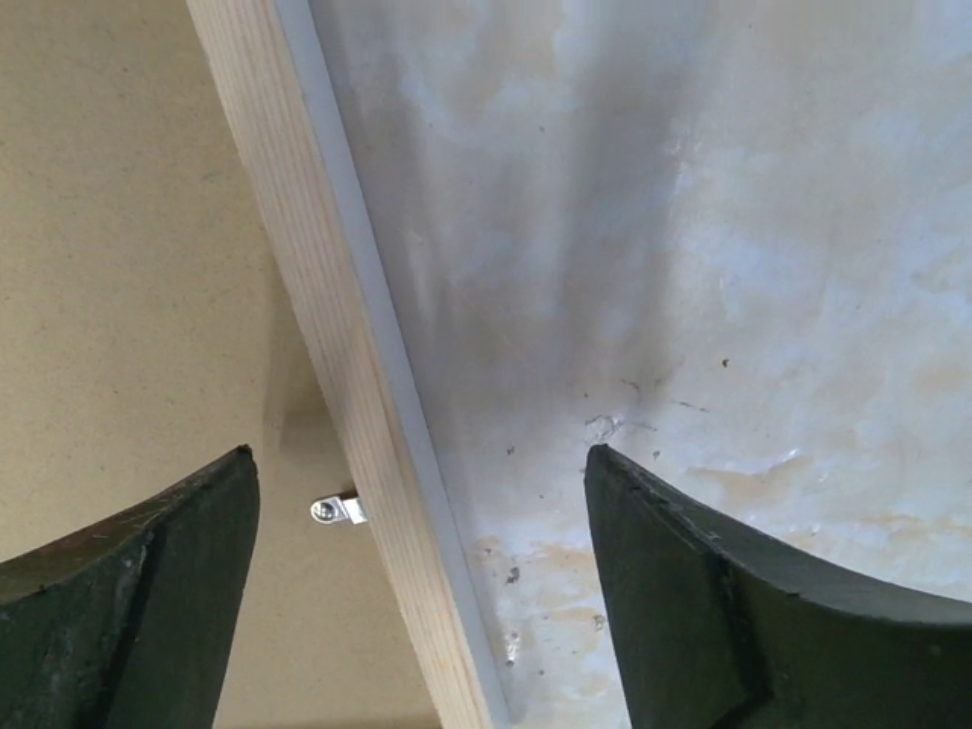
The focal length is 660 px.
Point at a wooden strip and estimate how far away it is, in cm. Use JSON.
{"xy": [257, 34], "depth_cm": 11.7}
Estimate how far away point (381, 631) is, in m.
0.198
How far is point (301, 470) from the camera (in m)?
0.174
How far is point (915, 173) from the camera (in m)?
0.128
